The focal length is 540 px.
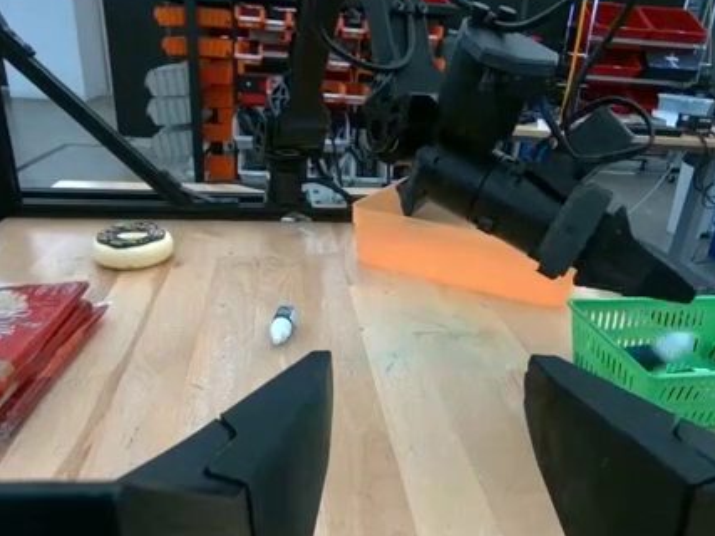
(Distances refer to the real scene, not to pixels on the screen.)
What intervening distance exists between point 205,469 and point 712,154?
10.281 ft

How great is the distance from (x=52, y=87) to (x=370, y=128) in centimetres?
46.3

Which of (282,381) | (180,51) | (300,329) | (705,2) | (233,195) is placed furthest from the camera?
(705,2)

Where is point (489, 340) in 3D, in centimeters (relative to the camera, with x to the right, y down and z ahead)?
(12.1, 6.7, 49.0)

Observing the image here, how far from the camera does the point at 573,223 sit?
315 millimetres

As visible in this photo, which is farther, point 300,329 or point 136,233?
point 136,233

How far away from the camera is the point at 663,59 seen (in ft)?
11.083

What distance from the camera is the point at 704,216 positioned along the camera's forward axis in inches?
119.39

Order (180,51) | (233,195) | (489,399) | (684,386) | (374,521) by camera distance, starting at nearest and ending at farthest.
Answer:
(374,521)
(684,386)
(489,399)
(233,195)
(180,51)

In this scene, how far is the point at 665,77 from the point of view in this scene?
3333 mm

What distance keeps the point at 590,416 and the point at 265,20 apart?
251.4 centimetres

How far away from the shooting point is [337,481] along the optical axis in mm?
325

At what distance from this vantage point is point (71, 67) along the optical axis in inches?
169.64

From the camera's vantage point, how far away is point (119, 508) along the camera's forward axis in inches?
1.38

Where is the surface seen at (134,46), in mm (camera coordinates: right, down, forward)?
(-1396, -1390, 3446)

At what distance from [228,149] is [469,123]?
8.158ft

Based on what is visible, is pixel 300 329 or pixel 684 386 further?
pixel 300 329

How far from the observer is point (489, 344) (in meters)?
0.484

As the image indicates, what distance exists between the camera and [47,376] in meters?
0.387

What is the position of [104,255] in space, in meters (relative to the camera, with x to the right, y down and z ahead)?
(-0.270, -0.013, 0.585)

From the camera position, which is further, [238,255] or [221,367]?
[238,255]

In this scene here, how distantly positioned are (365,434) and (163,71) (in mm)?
2779
